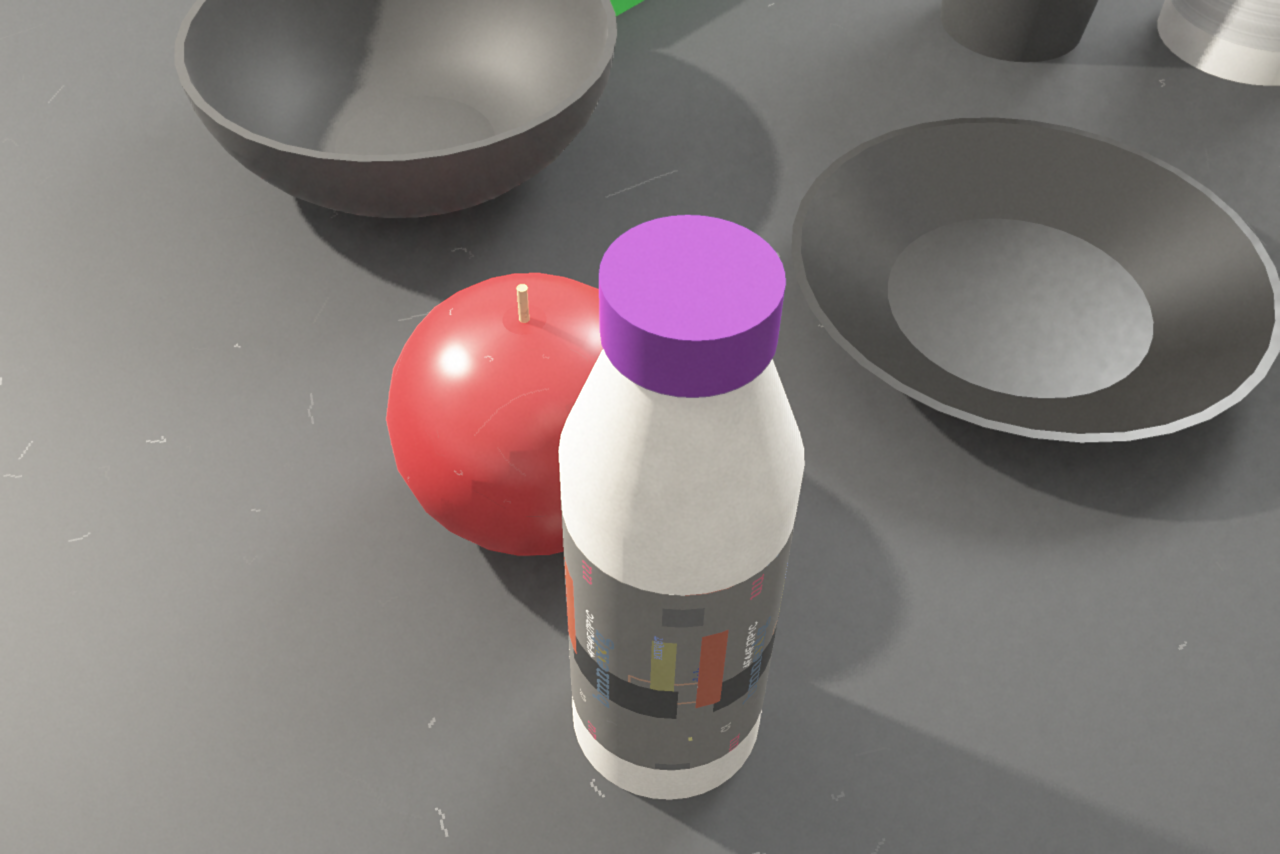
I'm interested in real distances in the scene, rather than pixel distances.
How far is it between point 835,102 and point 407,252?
0.578ft

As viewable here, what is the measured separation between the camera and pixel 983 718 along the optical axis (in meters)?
0.311

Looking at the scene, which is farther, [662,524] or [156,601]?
[156,601]

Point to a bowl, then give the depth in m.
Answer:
(395,94), 0.474 m

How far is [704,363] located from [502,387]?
4.16 inches

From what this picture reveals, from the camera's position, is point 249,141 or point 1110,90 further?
point 1110,90

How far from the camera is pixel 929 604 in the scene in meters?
0.332

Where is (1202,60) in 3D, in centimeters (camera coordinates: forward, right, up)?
(49.8, 22.1, 14.4)

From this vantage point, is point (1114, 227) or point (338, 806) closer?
point (338, 806)

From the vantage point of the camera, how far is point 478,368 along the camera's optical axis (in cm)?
29.7

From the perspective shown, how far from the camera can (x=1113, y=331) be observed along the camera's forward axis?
0.396 m

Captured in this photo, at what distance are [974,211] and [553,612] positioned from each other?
0.688 feet

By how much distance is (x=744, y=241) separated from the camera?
0.686 ft

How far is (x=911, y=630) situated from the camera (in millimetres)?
327

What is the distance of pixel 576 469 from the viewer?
227 mm

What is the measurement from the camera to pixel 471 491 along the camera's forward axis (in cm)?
30.0

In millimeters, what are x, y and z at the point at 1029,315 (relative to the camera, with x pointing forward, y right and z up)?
(400, 123, 35)

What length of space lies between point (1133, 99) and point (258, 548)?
363 mm
